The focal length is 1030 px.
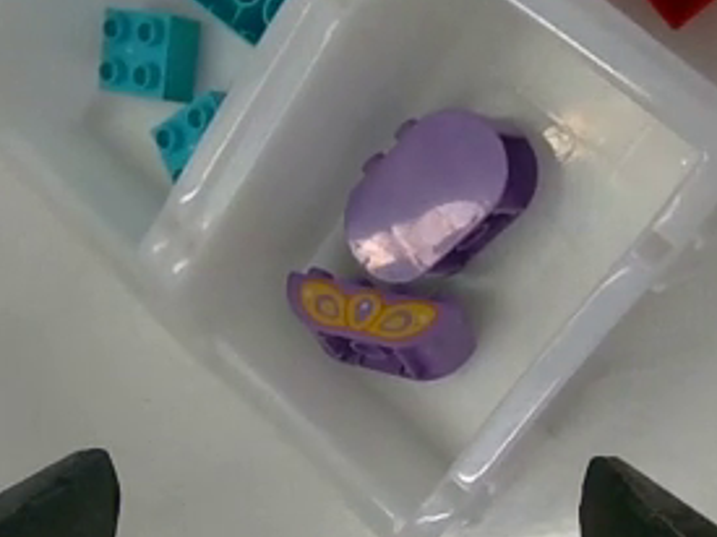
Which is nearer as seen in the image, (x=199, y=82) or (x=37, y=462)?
(x=199, y=82)

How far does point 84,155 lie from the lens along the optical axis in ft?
1.358

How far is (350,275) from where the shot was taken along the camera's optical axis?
0.375 metres

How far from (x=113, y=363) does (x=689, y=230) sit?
263 mm

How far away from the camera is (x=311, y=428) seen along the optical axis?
347 millimetres

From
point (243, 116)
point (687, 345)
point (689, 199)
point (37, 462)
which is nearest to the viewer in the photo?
point (689, 199)

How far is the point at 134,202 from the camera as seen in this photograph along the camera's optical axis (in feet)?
1.328

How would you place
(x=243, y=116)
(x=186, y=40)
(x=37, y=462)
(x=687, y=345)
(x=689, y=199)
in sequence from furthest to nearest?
(x=37, y=462)
(x=186, y=40)
(x=687, y=345)
(x=243, y=116)
(x=689, y=199)

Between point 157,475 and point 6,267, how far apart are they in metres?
0.116

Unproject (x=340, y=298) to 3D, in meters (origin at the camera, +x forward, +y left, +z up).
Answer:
(0.348, 0.006, -0.011)

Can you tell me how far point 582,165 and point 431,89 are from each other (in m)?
0.057

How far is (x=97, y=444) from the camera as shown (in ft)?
1.438

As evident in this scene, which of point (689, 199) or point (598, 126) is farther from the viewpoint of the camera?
point (598, 126)

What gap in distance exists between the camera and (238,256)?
0.338m

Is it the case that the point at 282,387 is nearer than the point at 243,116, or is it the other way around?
the point at 243,116

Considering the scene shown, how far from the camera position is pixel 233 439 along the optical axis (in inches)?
16.10

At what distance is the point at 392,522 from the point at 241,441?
0.307 ft

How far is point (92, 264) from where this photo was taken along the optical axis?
1.428 ft

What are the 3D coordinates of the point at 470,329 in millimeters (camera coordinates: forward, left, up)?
(357, -39, -22)

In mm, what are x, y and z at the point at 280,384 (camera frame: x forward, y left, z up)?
(354, 27, -41)

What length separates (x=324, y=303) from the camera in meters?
0.349

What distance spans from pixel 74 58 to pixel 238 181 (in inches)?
5.18

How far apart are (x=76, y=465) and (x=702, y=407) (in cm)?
24.6
